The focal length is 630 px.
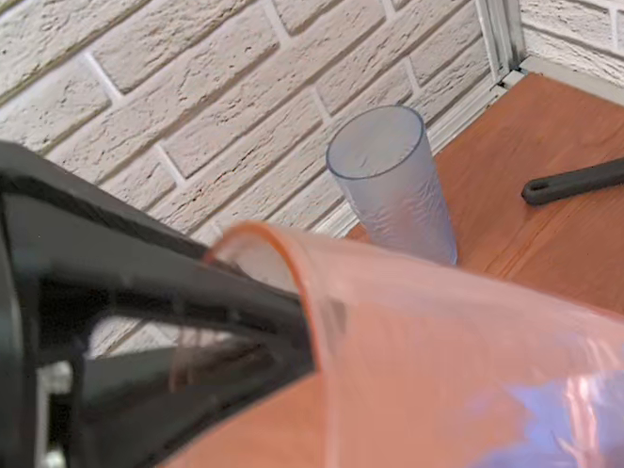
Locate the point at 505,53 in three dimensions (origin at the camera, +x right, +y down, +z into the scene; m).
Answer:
(0.242, -0.206, 0.785)

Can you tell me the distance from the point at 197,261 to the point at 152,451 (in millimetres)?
40

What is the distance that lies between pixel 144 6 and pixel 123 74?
0.055 metres

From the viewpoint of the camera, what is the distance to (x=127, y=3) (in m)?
0.577

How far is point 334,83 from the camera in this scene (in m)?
0.702

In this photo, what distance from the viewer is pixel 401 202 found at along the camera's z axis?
1.664 ft

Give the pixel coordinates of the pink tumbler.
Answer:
[441,449]

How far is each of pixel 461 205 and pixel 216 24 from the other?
271 millimetres

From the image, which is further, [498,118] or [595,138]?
[498,118]

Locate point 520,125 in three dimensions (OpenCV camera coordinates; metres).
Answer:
(0.227, -0.108, 0.675)

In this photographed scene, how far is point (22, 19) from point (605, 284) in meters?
0.492

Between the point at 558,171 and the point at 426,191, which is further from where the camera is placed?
the point at 558,171

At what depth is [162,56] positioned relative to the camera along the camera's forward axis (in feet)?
1.988

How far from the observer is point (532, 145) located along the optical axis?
64.7 cm

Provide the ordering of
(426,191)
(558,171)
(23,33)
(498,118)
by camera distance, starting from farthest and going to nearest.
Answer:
1. (498,118)
2. (558,171)
3. (23,33)
4. (426,191)

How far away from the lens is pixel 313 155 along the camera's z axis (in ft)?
2.379

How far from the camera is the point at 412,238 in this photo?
1.752 ft

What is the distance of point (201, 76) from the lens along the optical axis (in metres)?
0.629
